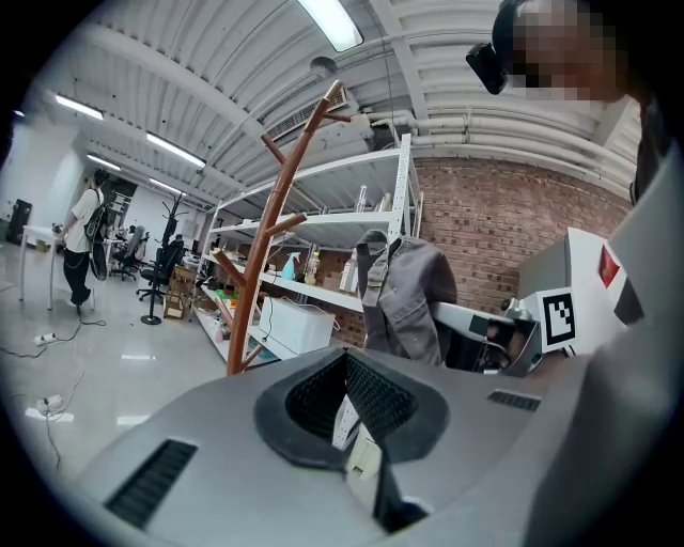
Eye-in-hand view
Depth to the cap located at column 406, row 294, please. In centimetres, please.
15

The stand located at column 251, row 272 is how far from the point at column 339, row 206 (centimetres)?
144

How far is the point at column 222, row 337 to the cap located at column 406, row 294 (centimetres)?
202

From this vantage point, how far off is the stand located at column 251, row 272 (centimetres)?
29

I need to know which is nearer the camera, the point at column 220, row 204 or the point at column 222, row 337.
point at column 222, row 337

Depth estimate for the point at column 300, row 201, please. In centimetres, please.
160

